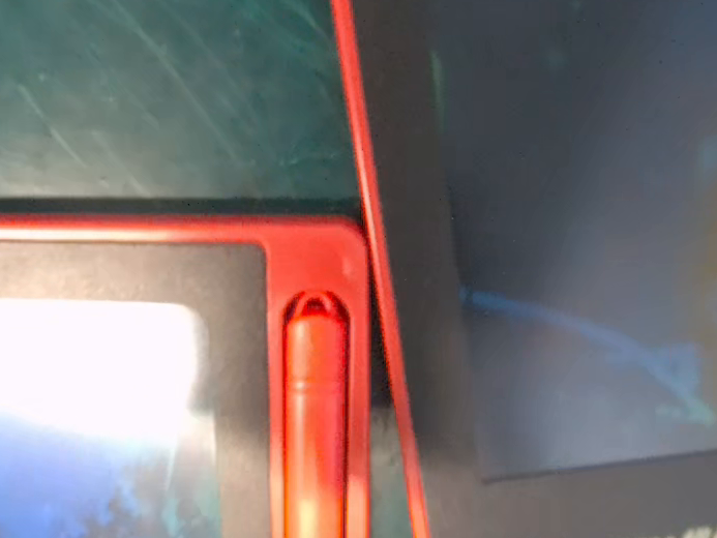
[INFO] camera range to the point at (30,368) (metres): 0.109
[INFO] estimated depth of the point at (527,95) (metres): 0.101
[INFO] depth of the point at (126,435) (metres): 0.114
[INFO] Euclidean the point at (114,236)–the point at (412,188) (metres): 0.045
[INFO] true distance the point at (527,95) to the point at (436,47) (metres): 0.014
